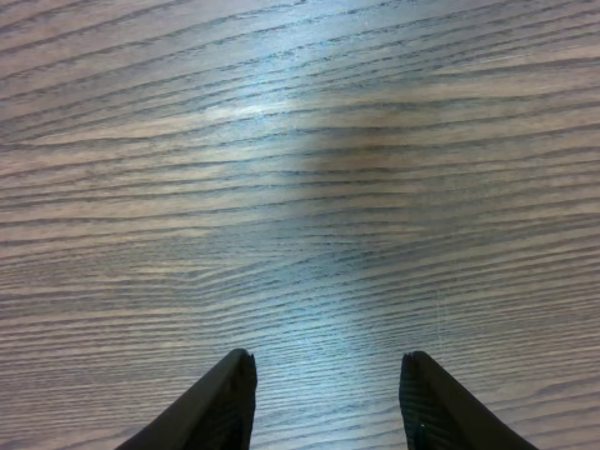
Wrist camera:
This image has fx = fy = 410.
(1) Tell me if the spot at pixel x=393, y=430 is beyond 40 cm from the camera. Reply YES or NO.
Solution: NO
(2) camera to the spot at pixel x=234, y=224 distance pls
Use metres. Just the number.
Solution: 0.190
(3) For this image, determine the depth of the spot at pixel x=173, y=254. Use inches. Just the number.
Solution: 7.8
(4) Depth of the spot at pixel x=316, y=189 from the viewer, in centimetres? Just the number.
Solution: 18.1
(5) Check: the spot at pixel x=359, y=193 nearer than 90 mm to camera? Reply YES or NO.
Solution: NO
